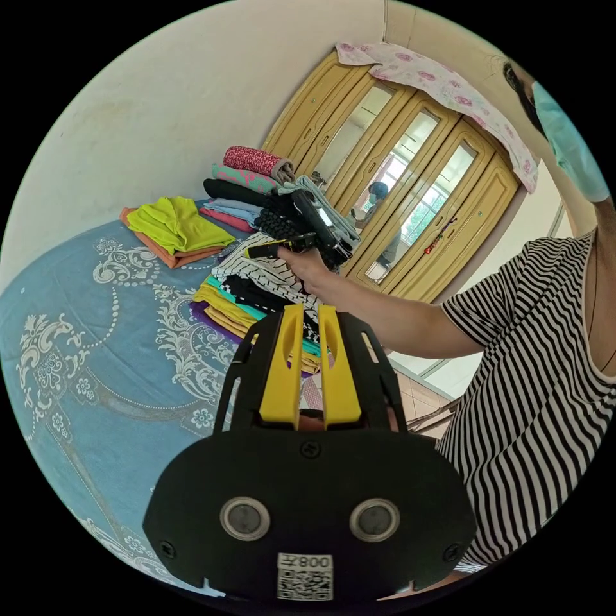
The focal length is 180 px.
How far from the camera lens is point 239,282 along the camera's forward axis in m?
0.418

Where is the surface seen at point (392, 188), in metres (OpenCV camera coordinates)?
(0.601, -0.928, 1.058)

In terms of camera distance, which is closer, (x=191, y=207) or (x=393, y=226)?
(x=191, y=207)

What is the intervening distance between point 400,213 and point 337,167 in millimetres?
580

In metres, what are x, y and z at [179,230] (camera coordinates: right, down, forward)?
(-0.445, -0.288, 0.479)

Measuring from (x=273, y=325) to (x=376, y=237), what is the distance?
1475mm

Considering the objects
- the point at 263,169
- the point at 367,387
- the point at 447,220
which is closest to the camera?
the point at 367,387

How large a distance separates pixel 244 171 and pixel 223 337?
2.805 feet

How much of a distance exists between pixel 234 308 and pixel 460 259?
5.632 ft

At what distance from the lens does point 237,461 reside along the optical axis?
0.042 m

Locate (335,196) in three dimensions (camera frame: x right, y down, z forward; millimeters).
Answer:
(187, -880, 1167)

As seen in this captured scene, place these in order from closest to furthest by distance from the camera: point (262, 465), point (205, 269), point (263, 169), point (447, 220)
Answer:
point (262, 465) < point (205, 269) < point (263, 169) < point (447, 220)

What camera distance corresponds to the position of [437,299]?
142.1cm

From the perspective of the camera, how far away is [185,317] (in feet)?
1.409

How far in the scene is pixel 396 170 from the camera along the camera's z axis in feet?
3.216

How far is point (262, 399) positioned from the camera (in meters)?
0.067

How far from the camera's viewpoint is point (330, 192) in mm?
1159

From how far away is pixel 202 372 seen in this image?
0.366 meters

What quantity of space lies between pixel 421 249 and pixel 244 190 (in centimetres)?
134.4

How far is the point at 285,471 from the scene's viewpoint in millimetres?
41

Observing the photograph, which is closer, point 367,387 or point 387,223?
point 367,387

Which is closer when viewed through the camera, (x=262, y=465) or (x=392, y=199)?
(x=262, y=465)

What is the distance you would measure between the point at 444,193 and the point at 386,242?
0.654 meters
